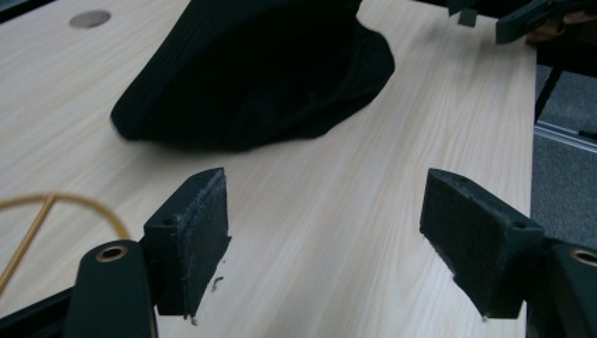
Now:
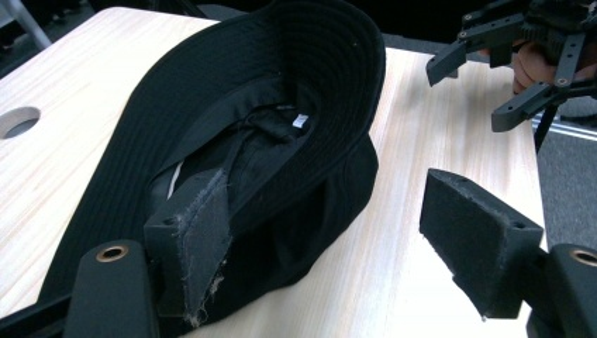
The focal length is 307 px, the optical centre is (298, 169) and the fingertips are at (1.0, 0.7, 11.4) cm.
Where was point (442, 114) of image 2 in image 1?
[456, 50]
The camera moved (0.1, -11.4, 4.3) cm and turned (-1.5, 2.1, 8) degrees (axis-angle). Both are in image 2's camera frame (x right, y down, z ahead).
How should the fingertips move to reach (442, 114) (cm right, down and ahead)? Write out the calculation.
In image 1: (456, 50)
Lens distortion: small
Without the rotation = (456, 50) rotated by (1.5, -2.1, -8) degrees = (425, 23)
Shift in y = 23 - 114 = -91 px
Pixels from centre = 23 - 169 = -146 px
Depth = (focal length * move down - pixels from centre * move ahead) / shift = (307 * (-11.4) - (-146) * 4.3) / (-91) = (-3499.8 - (-627.8)) / (-91) = -2872 / (-91) = 31.6 cm
Right of the camera = (x - centre x) * depth / focal length = (442 - 298) * 31.6 / 307 = 14.8 cm
Down from the camera = (y - centre y) * depth / focal length = (114 - 169) * 31.6 / 307 = -5.7 cm
From the fingertips = (right, down, depth) - fingertips = (14.8, -5.7, 31.6) - (1.0, 0.7, 11.4) = (13.8, -6.4, 20.2) cm
Would closing now pinch that exact spot? no
